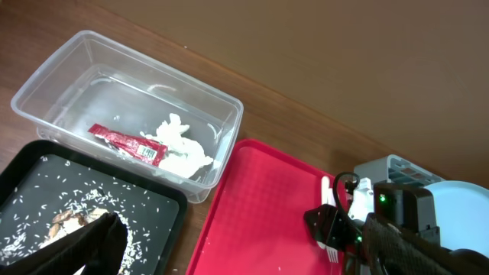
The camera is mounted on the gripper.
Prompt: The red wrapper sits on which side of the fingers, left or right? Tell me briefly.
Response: Left, as far as I can tell.

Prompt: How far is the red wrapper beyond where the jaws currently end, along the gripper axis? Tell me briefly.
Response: About 31.8 centimeters.

